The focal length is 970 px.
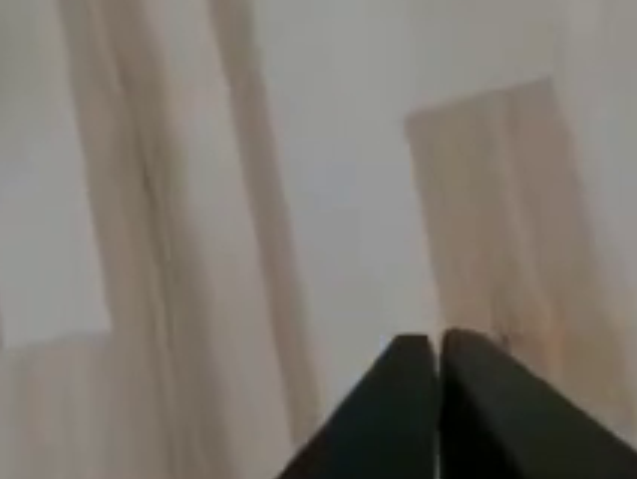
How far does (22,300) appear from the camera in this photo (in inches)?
10.71

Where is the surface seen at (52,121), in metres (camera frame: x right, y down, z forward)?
(-0.074, -0.033, 0.270)

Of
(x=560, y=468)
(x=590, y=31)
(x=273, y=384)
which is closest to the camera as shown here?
(x=560, y=468)

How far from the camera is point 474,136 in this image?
23.6 cm

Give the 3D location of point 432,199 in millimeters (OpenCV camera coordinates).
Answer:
(28, -10, 239)

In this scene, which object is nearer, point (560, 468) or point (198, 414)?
point (560, 468)

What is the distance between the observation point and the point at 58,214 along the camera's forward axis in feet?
0.882

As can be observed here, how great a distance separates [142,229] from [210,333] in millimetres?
34

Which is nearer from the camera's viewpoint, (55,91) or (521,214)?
(521,214)

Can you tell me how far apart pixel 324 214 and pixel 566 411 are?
0.167 meters

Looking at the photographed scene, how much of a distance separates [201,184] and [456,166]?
68 millimetres

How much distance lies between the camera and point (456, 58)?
0.779ft

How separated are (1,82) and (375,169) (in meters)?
0.112

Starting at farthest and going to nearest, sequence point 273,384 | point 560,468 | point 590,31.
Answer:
point 273,384
point 590,31
point 560,468

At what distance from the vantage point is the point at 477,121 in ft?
0.774

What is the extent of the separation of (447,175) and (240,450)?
0.089 metres

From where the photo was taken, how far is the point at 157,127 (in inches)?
10.26

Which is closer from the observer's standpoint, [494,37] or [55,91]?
[494,37]

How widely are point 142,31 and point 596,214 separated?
12.9 cm

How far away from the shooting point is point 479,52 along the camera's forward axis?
0.236 meters

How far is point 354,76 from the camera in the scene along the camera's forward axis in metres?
0.245

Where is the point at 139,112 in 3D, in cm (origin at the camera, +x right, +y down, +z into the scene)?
(-4.8, -3.5, 26.2)

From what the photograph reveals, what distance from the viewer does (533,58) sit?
0.232 m
